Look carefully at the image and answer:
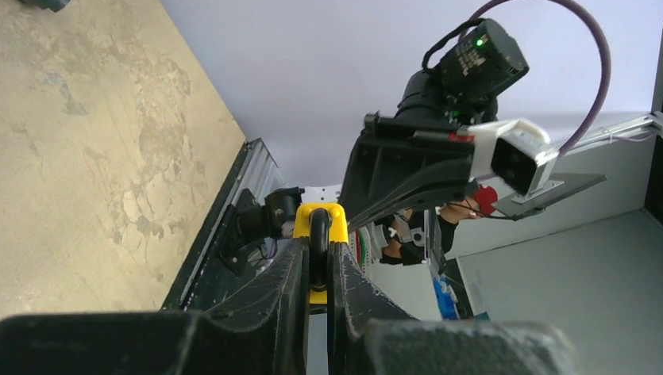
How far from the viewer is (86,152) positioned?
1.395ft

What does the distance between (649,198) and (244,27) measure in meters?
3.630

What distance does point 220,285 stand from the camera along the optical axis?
1.894 feet

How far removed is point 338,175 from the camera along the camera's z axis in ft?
3.159

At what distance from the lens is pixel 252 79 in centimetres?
80.7

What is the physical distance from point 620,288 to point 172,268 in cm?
332.0

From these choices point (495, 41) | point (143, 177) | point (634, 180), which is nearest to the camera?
point (495, 41)

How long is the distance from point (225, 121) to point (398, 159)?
572 mm

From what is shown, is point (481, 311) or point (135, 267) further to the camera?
point (481, 311)

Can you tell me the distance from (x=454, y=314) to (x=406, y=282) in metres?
0.474

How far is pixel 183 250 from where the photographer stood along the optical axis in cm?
53.1

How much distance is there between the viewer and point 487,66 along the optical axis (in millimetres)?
299

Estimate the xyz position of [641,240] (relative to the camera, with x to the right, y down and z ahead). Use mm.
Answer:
(2609, 446, 2794)

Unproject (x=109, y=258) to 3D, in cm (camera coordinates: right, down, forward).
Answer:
(-26.6, 8.6, 41.1)

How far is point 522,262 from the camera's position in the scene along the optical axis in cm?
304.1

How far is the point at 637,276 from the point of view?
261.0 centimetres

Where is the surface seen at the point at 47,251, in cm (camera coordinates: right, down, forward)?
(-29.0, 6.6, 35.1)

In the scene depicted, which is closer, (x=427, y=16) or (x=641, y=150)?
(x=427, y=16)

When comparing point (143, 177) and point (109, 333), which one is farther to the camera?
point (143, 177)

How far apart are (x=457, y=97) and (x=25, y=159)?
44.8 cm

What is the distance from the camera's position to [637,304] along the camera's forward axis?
8.135 ft

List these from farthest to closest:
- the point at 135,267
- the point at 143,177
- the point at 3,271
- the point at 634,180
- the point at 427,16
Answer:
the point at 634,180, the point at 427,16, the point at 143,177, the point at 135,267, the point at 3,271

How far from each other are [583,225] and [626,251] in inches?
14.73
